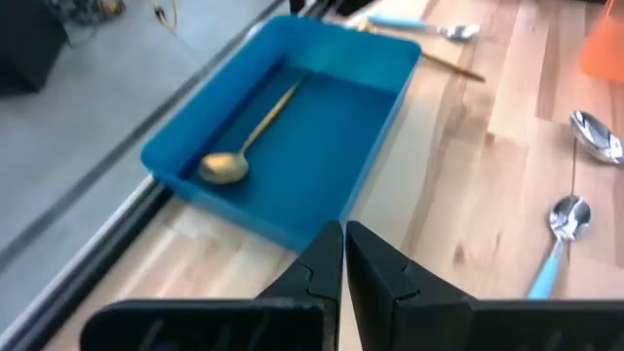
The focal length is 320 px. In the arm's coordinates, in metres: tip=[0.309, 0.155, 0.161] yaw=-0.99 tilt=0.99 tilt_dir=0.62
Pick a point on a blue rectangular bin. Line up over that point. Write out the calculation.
Blue rectangular bin: pixel (310, 155)
Spot straight below the gripper: (344, 332)
Gap right in the picture ~ -0.027 m
Gap up in the picture ~ 0.176 m
Picture right, in the arm's axes = (cos(yaw), sin(yaw)) = (cos(-0.99), sin(-0.99)) = (0.549, -0.836)
Picture up, in the arm's axes = (-sin(yaw), cos(yaw)) = (0.836, 0.549)
Move = gap right * picture right + gap up * picture up = -0.027 * (0.549, -0.836) + 0.176 * (0.836, 0.549) = (0.132, 0.119) m
Target = tip + move = (0.309, 0.155) + (0.132, 0.119) = (0.441, 0.274) m
Length of the move = sqrt(0.132**2 + 0.119**2) = 0.178 m
Lined up before moving (within 0.02 m)? 0.178 >= 0.02, so no
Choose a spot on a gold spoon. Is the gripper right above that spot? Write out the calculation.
Gold spoon: pixel (224, 166)
Spot straight below the gripper: (344, 332)
Gap right in the picture ~ -0.108 m
Gap up in the picture ~ 0.145 m
Picture right, in the arm's axes = (cos(yaw), sin(yaw)) = (cos(-0.99), sin(-0.99)) = (0.549, -0.836)
Picture up, in the arm's axes = (-sin(yaw), cos(yaw)) = (0.836, 0.549)
Move = gap right * picture right + gap up * picture up = -0.108 * (0.549, -0.836) + 0.145 * (0.836, 0.549) = (0.062, 0.170) m
Target = tip + move = (0.309, 0.155) + (0.062, 0.170) = (0.371, 0.325) m
Length of the move = sqrt(0.062**2 + 0.170**2) = 0.181 m
Lined up (within 0.02 m)? 0.181 >= 0.02, so no
